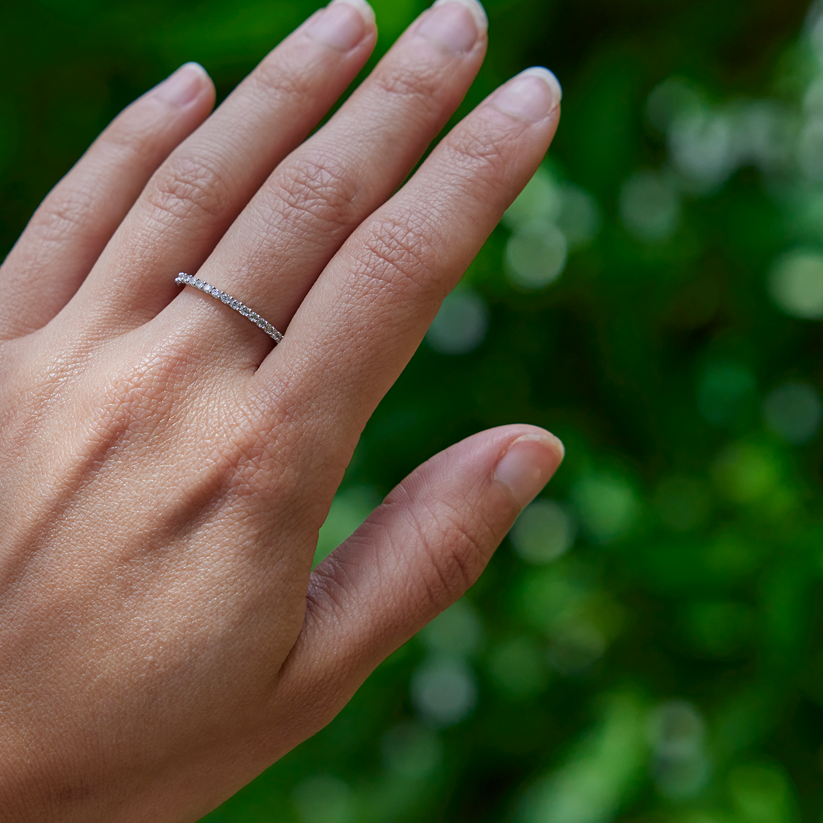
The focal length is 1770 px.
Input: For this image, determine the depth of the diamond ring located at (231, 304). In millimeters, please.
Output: 278
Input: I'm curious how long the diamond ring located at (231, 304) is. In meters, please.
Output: 0.019
